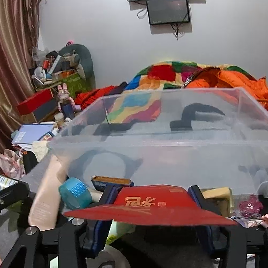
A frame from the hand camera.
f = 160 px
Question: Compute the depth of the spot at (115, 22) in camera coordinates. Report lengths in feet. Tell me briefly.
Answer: Relative to the camera, the spot at (115, 22) sits at a depth of 4.9 ft.

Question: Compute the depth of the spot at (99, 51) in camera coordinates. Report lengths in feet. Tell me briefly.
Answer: Relative to the camera, the spot at (99, 51) sits at a depth of 5.8 ft.

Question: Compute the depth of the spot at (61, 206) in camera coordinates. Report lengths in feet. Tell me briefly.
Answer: Relative to the camera, the spot at (61, 206) sits at a depth of 0.6 ft.

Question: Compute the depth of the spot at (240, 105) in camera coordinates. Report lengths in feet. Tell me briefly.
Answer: Relative to the camera, the spot at (240, 105) sits at a depth of 0.8 ft.

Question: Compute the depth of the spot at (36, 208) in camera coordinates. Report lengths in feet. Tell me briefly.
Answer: Relative to the camera, the spot at (36, 208) sits at a depth of 0.5 ft.

